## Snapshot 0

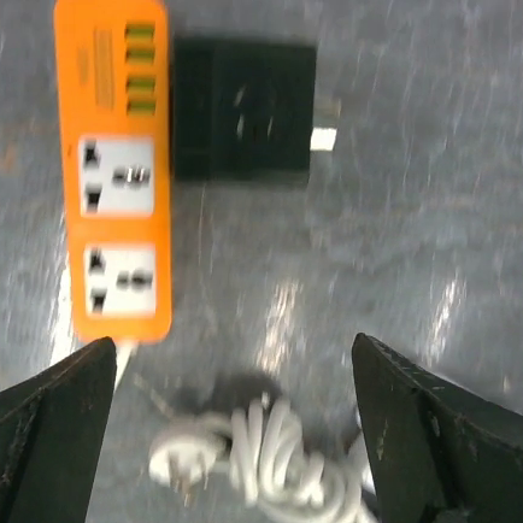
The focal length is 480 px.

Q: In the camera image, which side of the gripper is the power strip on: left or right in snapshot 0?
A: Left.
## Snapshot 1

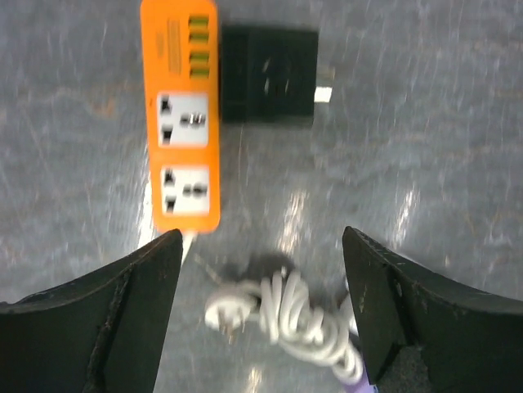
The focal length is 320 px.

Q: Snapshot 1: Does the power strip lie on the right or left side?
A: Left.
